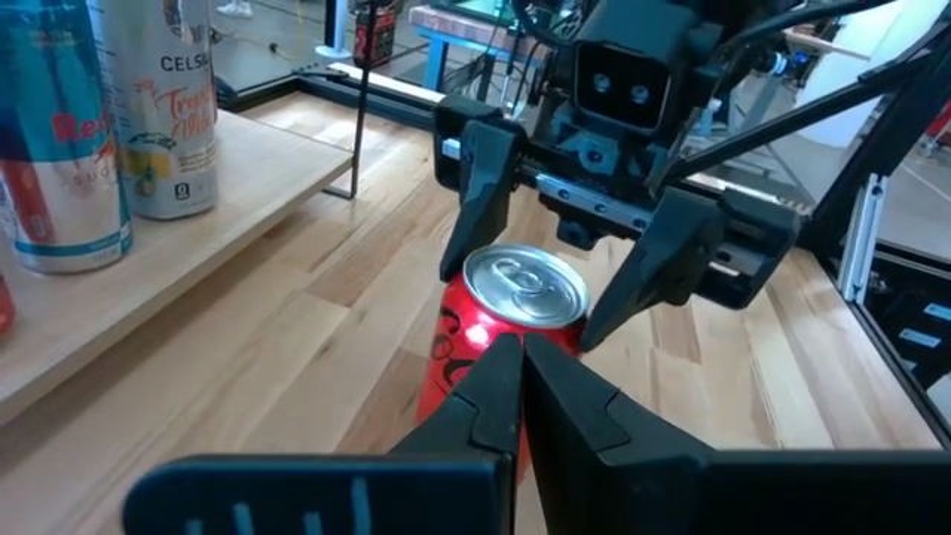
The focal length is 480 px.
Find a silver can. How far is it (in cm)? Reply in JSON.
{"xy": [523, 283], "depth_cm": 19.3}
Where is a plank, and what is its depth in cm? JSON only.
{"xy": [80, 311], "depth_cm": 23.1}
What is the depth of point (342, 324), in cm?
32.7
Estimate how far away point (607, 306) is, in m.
0.190
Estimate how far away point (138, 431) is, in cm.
23.5
